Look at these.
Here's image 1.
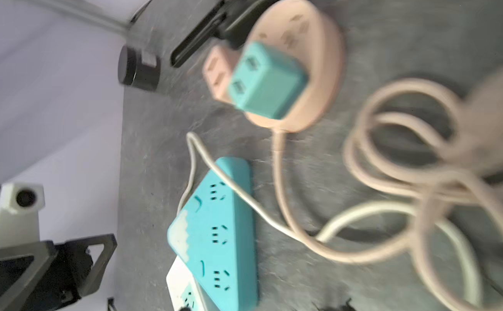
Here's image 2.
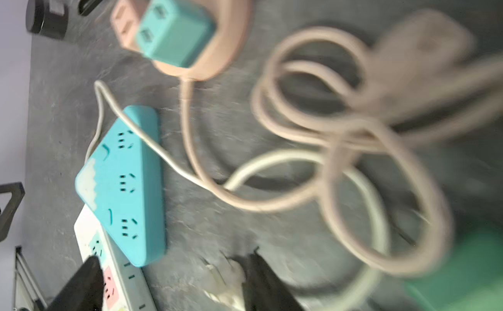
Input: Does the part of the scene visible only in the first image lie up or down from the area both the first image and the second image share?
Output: Up
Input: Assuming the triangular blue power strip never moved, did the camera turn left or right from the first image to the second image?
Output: Right
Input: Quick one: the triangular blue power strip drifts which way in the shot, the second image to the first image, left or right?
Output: Right
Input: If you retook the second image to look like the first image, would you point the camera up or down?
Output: Up
